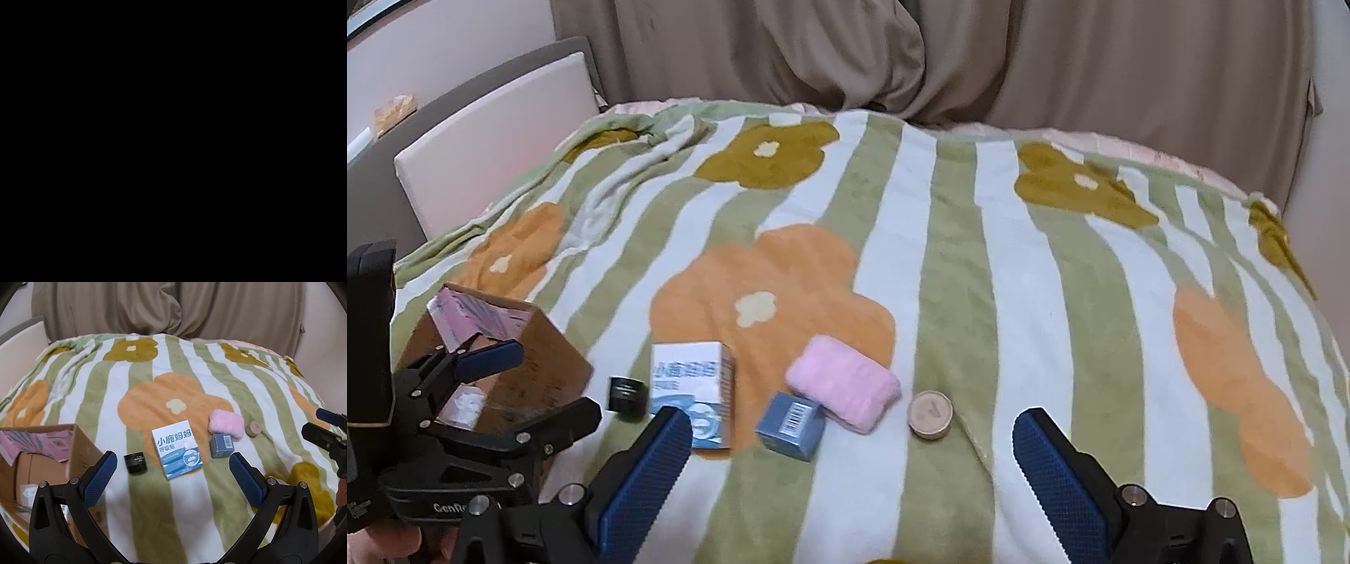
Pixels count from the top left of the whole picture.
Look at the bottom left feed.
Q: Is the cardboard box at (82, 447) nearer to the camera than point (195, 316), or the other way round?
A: the cardboard box at (82, 447)
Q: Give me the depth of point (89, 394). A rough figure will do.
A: approx. 0.33 metres
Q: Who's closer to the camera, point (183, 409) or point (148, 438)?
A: point (148, 438)
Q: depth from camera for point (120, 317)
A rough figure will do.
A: approx. 0.66 metres
